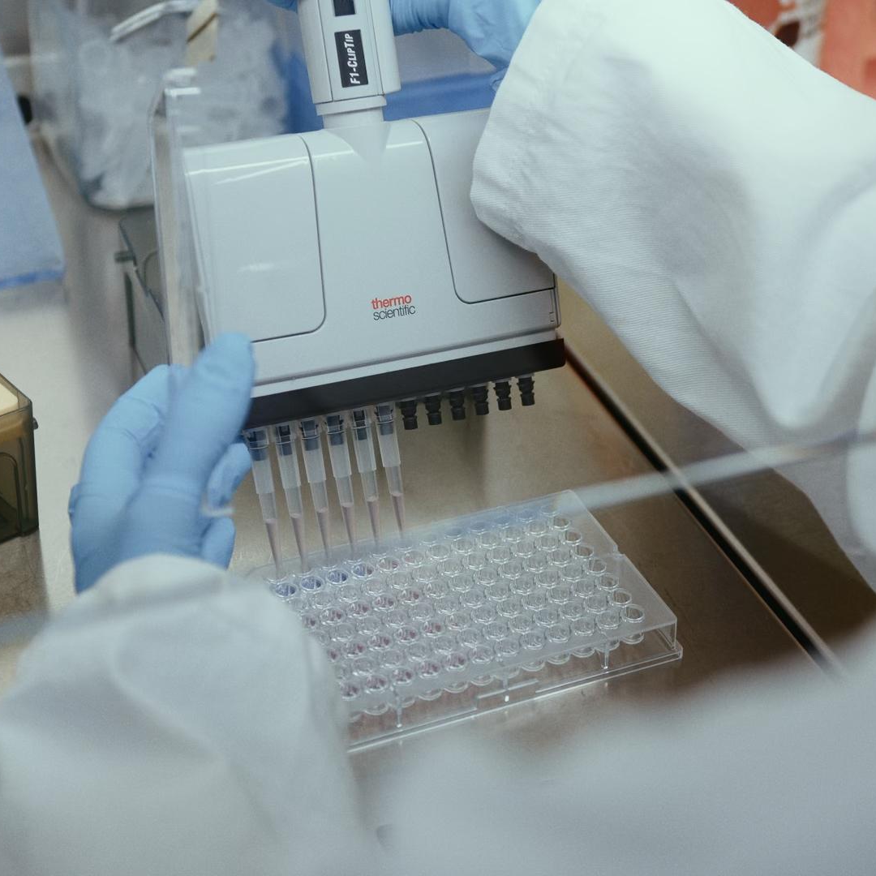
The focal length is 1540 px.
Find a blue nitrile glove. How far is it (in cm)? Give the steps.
Pixel: (165, 466)
Edges: (81, 591), (246, 338)
Size in pixels = sqrt((246 - 81)^2 + (591 - 338)^2) = 302 px
True size ≈ 10.8 cm
Depth = focal length * true size / size in pixels = 1540 * 10.8 / 302 = 55.1 cm
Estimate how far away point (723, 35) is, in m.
0.70
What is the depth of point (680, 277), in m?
0.69
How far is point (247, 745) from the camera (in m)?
0.43
